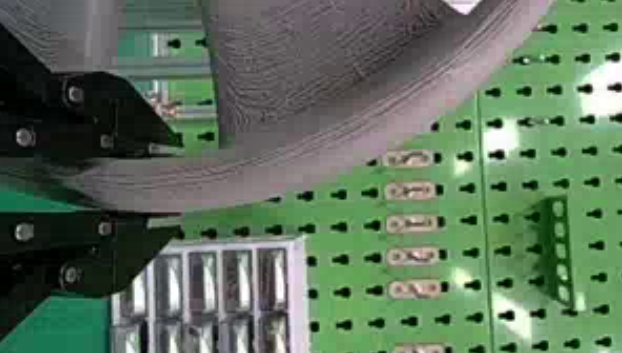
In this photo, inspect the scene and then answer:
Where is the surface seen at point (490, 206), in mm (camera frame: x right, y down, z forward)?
(277, 47, 672)

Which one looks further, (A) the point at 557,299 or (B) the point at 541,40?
(B) the point at 541,40

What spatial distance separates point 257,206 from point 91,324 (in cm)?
26.7

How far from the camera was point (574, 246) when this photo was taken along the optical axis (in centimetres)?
59.1

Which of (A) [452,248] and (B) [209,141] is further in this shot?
(B) [209,141]

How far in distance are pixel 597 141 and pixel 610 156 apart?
30mm

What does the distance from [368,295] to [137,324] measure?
31.6 centimetres

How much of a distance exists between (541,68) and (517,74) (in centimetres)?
3.9

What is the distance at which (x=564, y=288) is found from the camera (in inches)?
24.05

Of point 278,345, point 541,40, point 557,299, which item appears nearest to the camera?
point 278,345

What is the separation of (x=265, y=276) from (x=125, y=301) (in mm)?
169

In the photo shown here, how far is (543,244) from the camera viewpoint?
0.658m

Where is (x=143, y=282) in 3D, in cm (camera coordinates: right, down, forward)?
(-19.5, 12.6, 55.9)

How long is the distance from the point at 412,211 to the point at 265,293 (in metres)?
0.265

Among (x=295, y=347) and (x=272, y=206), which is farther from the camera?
(x=272, y=206)

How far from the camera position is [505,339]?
0.655 m

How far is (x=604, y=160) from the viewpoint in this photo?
0.660 meters

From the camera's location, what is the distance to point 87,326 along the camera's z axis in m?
0.522

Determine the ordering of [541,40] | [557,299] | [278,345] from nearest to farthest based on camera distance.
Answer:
[278,345] < [557,299] < [541,40]

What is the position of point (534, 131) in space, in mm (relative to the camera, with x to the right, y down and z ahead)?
(349, -71, 674)

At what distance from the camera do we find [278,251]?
0.542 meters

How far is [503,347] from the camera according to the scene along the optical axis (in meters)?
0.657

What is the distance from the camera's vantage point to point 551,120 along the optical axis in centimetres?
67.5
